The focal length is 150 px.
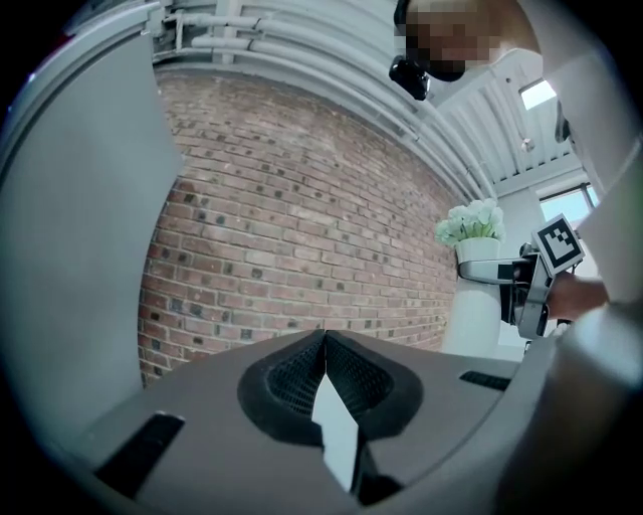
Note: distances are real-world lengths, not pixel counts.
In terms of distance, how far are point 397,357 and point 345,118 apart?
54.05 inches

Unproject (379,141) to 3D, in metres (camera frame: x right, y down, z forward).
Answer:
(0.451, -0.923, 1.008)

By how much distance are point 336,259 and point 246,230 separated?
39.6cm

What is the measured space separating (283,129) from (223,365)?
97.9cm

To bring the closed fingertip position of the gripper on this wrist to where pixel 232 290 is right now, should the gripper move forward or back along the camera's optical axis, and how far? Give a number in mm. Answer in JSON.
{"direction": "forward", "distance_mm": 386}

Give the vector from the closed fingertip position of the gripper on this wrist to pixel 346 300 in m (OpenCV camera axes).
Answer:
(0.097, 0.150, 0.566)

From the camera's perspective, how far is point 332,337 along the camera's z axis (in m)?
0.097

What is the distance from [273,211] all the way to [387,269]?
653 millimetres

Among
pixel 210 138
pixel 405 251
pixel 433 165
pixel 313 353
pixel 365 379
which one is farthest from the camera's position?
pixel 433 165

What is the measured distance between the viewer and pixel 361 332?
68.2 centimetres

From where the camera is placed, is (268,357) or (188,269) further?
(188,269)

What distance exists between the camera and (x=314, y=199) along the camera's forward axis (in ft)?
2.242

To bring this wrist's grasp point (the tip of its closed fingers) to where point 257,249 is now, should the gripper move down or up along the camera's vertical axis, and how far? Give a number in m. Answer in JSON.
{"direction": "up", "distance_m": 0.077}

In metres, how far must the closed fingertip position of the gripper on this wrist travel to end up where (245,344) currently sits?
0.547

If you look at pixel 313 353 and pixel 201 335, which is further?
pixel 201 335

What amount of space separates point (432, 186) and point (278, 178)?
1.497 meters

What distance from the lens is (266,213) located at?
0.585 metres

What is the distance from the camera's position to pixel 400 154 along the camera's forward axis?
1.105 metres

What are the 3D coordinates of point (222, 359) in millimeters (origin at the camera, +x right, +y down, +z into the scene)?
(-52, 53, 61)

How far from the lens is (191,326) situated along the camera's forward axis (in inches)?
16.24

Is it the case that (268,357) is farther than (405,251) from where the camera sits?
No

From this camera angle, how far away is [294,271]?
601 mm

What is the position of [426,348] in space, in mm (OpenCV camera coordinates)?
(755, 677, 881)

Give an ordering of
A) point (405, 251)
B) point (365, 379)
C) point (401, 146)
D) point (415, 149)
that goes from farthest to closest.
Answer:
1. point (415, 149)
2. point (401, 146)
3. point (405, 251)
4. point (365, 379)

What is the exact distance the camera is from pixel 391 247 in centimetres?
84.6

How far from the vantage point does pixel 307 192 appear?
675mm

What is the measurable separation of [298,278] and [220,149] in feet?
2.250
